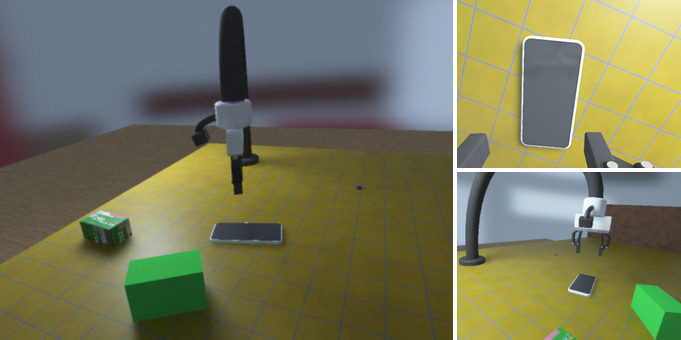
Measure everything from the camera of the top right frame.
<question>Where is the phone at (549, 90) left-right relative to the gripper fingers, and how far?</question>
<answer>4 mm right.</answer>
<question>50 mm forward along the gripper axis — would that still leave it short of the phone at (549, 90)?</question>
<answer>Yes.</answer>
